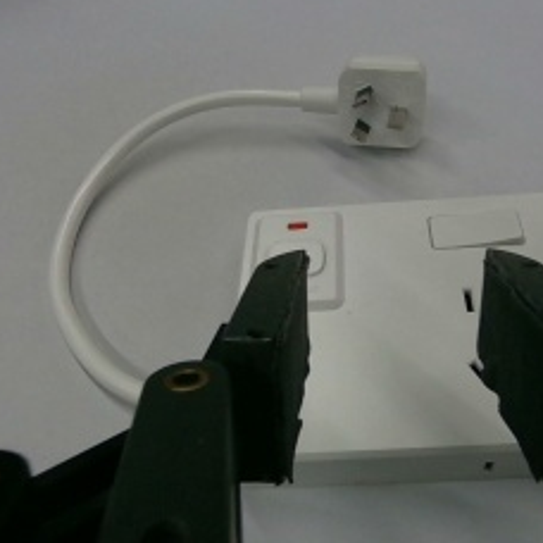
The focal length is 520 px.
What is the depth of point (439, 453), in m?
0.129
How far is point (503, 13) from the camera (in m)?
0.302
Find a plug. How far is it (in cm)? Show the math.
Location: (382, 82)
Opposite edges: (381, 58), (381, 146)
Apparent size = 146 - 58 = 88 px
Real size ≈ 3.6 cm
Distance from the camera = focal length * real size / apparent size = 520 * 3.6 / 88 = 21.3 cm
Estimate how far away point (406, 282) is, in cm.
15.9
